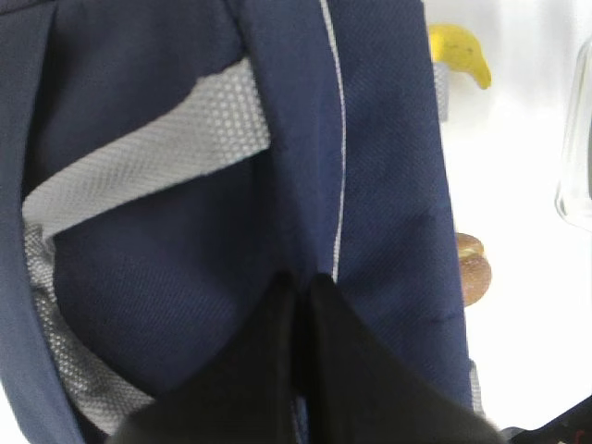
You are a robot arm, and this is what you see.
Give me the depth of pixel (566,275). (in millimeters) Answer in JSON. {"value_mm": 518}
Tell me the distance from the camera to pixel (402,269). (in millimeters) Answer in JSON. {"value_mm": 149}
What is the distance between the camera and pixel (556,156)? (in millimeters) Answer in JSON. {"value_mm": 491}
